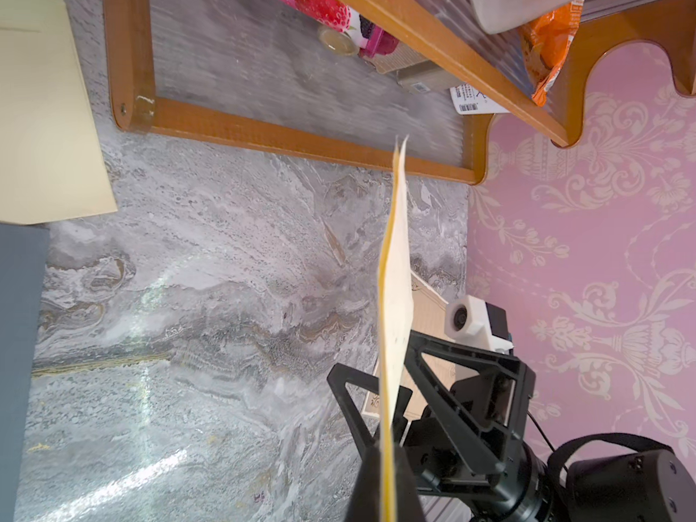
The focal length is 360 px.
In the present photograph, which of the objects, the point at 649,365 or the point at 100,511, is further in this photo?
the point at 649,365

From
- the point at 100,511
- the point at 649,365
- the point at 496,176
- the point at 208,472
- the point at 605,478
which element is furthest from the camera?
the point at 496,176

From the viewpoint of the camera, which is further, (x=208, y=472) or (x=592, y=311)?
(x=592, y=311)

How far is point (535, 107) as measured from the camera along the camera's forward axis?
34.9 cm

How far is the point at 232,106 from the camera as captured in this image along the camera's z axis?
28.5cm

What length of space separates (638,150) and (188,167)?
0.59 meters

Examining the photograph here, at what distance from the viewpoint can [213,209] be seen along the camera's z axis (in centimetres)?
28.5

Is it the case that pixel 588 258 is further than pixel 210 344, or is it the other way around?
pixel 588 258

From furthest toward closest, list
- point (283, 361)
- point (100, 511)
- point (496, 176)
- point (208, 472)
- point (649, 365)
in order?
point (496, 176)
point (649, 365)
point (283, 361)
point (208, 472)
point (100, 511)

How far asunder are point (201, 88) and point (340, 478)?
15.27 inches

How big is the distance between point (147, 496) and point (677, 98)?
72.1 centimetres

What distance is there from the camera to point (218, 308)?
0.29 m

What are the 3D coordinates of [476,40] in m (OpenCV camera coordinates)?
(0.094, -0.150, 0.250)

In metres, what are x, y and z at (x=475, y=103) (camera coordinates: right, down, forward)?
(0.180, -0.206, 0.483)

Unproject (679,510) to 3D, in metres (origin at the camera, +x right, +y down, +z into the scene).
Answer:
(0.182, 0.129, 0.179)

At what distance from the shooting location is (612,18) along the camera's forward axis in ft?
1.37

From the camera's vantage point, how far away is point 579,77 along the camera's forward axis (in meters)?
0.45

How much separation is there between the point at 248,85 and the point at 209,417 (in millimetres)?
247

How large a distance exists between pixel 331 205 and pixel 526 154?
411 millimetres

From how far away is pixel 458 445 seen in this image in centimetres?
18.7

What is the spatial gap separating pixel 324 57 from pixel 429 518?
0.63m

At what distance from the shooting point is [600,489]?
0.669ft

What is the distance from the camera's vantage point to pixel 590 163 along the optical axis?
527mm
